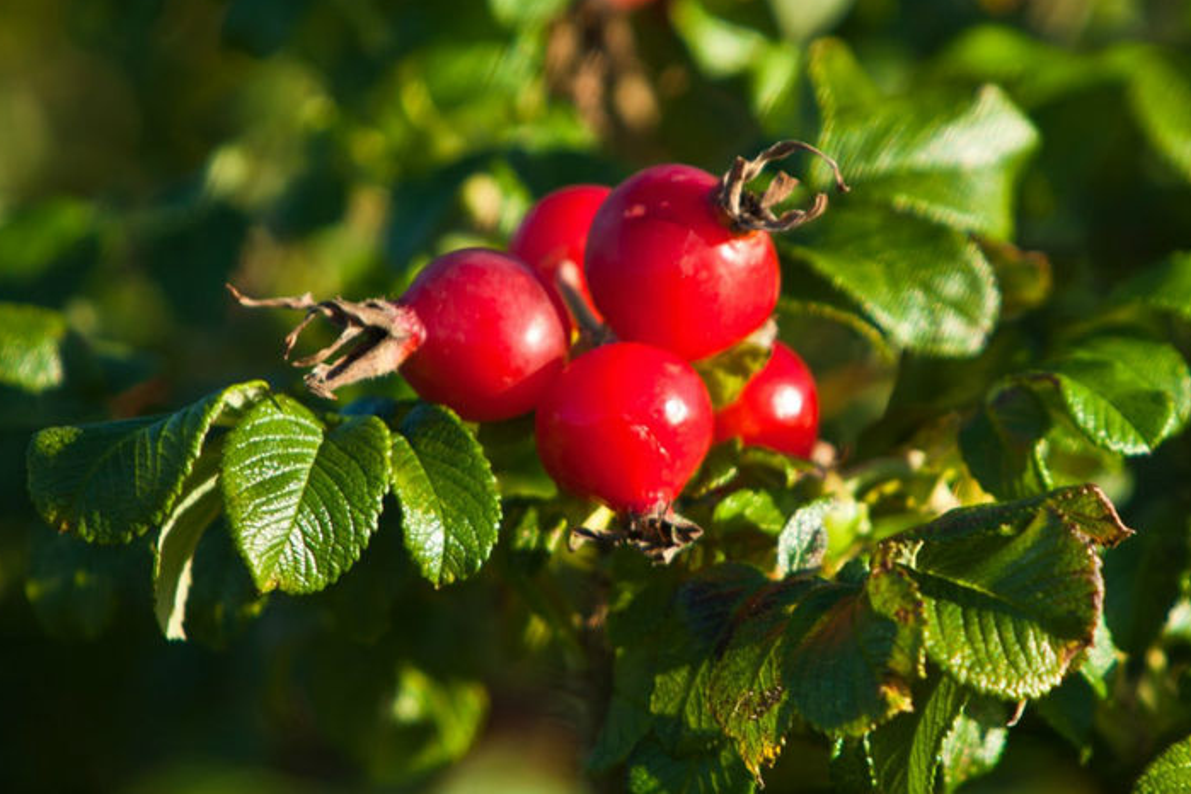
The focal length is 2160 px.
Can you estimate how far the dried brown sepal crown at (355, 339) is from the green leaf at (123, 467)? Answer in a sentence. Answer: A straight line from the green leaf at (123, 467) to the dried brown sepal crown at (355, 339) would be 3.8 cm long.
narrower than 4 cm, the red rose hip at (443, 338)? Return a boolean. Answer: true
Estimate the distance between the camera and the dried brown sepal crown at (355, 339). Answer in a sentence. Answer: The distance between the lens and the dried brown sepal crown at (355, 339) is 28.6 cm.
